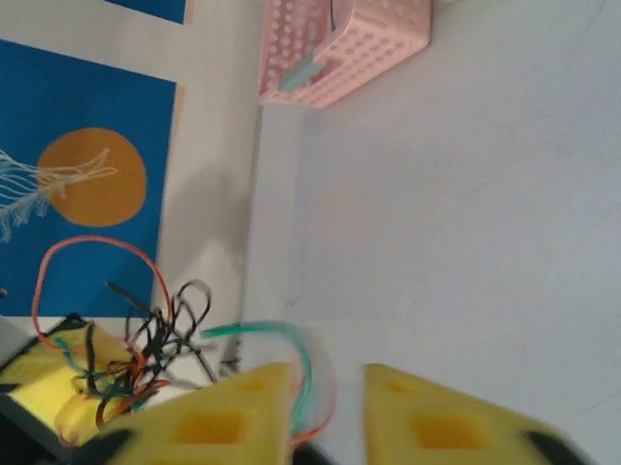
Question: does the camera sit more than 40 cm from the spot at (152, 104)
True or false?
Answer: True.

Question: Has the spot at (260, 330) got more than 40 cm of space between it and the camera? True or false?
Answer: True.

Question: Quick one: depth of the spot at (454, 42)? In cm, please.
Answer: 33.7 cm.

Question: which one is more distant the spot at (228, 199) or the spot at (415, 181)
Answer: The spot at (228, 199).

Question: Tell me how far into the scene the spot at (328, 39) sits, measured from the camera. In cm, please.
Answer: 34.5 cm.

Question: I want to know how far the spot at (316, 146) is from the camera. In cm, please.
Answer: 53.5 cm.

Question: how far apart the spot at (454, 42) and the spot at (260, 330)
In cm, please.
Answer: 46.1 cm.

Question: Report the point-to-point distance between the spot at (328, 39) and the spot at (316, 146). In cm, please.
Answer: 19.7 cm.

